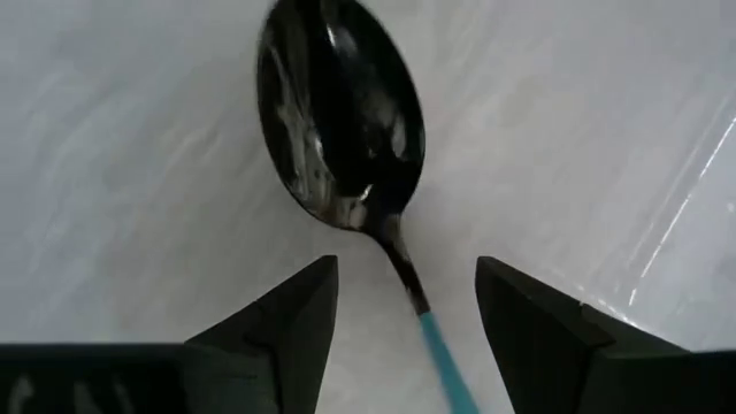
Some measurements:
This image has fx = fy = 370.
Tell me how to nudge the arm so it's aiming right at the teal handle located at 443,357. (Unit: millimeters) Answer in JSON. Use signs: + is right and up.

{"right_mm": 15, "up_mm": -40}

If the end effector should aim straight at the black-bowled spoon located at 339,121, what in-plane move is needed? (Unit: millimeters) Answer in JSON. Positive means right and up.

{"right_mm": -19, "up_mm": 42}

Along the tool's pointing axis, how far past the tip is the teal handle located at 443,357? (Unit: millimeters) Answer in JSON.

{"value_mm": 10}

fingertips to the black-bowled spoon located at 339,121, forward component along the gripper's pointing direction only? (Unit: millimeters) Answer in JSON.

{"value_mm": 14}

